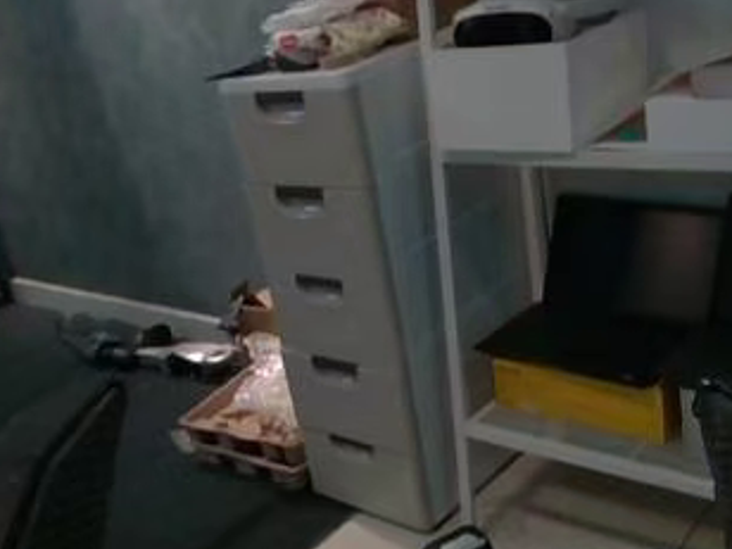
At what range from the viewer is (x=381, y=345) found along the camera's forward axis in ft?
4.385

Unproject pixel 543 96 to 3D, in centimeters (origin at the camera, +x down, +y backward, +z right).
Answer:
(-20.8, -113.8, 20.6)

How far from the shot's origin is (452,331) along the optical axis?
129.6cm

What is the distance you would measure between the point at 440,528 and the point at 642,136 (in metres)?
0.642

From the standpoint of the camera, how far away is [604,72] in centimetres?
115.6

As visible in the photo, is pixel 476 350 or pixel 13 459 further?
pixel 476 350

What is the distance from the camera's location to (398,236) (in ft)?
4.230

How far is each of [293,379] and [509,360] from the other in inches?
13.98

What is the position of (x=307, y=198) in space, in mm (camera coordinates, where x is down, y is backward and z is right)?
(-105, -1325, -81)

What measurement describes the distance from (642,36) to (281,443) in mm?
828

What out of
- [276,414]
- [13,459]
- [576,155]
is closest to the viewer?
[13,459]

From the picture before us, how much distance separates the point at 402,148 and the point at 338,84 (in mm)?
128

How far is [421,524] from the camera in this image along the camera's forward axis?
4.659ft

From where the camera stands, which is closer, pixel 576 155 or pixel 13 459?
pixel 13 459

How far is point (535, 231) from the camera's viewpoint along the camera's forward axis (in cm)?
143.9

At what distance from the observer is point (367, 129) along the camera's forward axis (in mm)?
1233

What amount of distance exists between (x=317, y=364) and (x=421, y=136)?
0.380 m

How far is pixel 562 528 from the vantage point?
137.8 centimetres

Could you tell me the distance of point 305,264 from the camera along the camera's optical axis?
53.93 inches

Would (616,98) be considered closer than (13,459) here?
No

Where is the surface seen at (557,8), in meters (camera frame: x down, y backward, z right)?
(-0.309, -1.132, 0.221)

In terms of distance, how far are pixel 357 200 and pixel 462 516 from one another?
470 mm

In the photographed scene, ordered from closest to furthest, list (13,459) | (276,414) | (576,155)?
(13,459) → (576,155) → (276,414)
